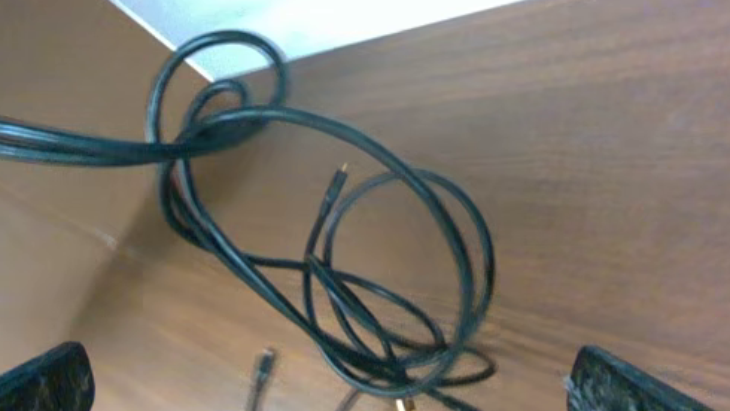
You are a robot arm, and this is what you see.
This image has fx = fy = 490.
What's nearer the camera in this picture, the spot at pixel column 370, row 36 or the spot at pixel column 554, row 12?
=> The spot at pixel column 554, row 12.
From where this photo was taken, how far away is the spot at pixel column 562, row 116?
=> Roughly 47.4 cm.
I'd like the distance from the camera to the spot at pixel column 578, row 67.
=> Roughly 49.2 cm.
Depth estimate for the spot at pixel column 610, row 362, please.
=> Roughly 8.8 cm.
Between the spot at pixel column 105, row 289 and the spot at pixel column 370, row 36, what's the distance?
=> Roughly 66.6 cm.
